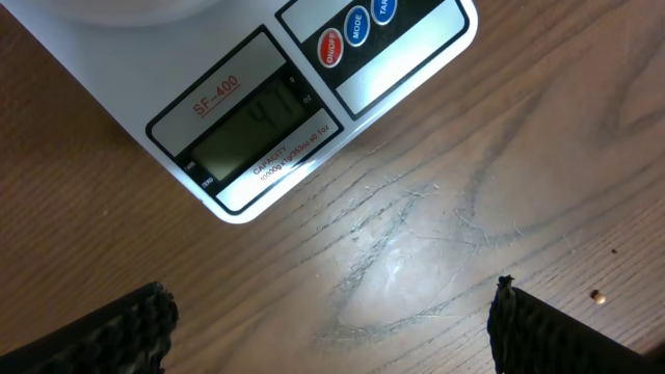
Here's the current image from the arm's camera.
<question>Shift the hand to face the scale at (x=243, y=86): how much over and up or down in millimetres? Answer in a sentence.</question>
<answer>Go 38 millimetres to the left and 48 millimetres up.</answer>
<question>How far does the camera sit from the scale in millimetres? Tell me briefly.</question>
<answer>Around 143 millimetres.</answer>
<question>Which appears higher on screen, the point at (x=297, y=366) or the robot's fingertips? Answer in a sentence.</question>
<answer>The robot's fingertips are higher in the frame.</answer>
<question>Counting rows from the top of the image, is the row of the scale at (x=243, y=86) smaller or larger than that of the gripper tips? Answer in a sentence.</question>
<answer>The row number is smaller for the scale at (x=243, y=86).</answer>
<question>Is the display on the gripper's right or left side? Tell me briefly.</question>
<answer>Left, that's it.</answer>
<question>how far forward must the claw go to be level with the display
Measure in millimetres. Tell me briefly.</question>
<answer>Still 76 millimetres.</answer>
